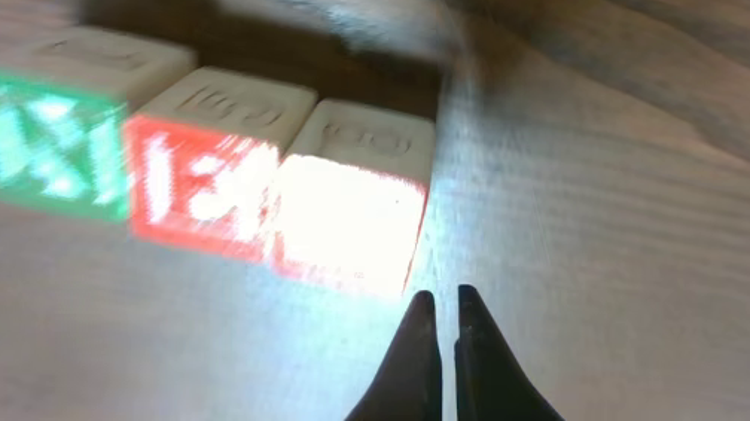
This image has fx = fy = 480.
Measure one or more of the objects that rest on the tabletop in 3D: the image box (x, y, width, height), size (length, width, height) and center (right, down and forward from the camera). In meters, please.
1. white toy block: [274, 100, 161, 196]; [0.031, 0.029, 0.032]; [-0.003, -0.006, 0.114] m

